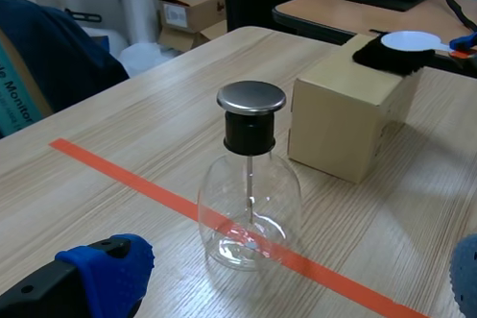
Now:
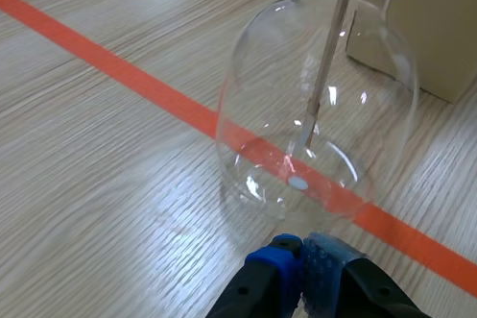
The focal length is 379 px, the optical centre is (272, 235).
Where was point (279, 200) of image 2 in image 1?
[239, 256]
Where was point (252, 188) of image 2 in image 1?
[222, 251]
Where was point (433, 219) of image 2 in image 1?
[334, 259]
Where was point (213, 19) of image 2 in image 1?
[201, 146]
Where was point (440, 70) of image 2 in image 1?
[343, 165]
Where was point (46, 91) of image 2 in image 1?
[102, 204]
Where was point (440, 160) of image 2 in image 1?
[343, 222]
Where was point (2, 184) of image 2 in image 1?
hidden
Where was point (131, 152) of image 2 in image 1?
[153, 235]
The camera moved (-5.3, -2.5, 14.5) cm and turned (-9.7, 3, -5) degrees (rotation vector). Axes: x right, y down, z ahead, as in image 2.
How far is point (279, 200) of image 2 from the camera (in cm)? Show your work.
In image 1: (239, 256)
Lens distortion: small
Without the rotation = (239, 256) rotated by (9.7, -3, 5) degrees = (220, 188)
Shift in x = 220 − 279 = -59 px
Pixels from centre = 220 − 272 = -52 px
Depth = (focal length × move right − pixels from centre × move ahead) / shift = (379 × (-5.3) − (-52) × 14.5) / (-59) = (-2008.7 − (-754)) / (-59) = -1254.7 / (-59) = 21.3 cm
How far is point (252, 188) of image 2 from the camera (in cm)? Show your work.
In image 1: (222, 251)
Lens distortion: small
Without the rotation = (222, 251) rotated by (9.7, -3, 5) degrees = (203, 181)
Shift in x = 203 − 252 = -49 px
Pixels from centre = 203 − 272 = -69 px
Depth = (focal length × move right − pixels from centre × move ahead) / shift = (379 × (-5.3) − (-69) × 14.5) / (-49) = (-2008.7 − (-1000.5)) / (-49) = -1008.2 / (-49) = 20.6 cm
